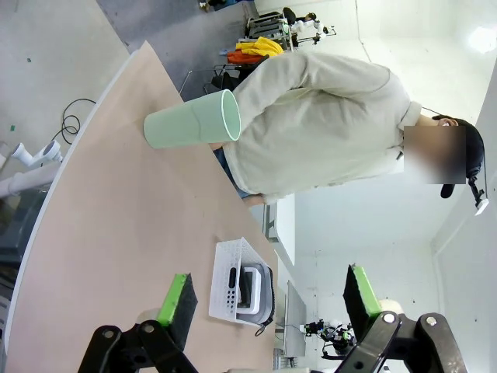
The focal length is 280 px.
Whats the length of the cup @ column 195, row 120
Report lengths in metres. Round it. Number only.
0.18
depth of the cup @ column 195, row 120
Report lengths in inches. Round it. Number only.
17
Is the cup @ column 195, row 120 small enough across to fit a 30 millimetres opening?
No
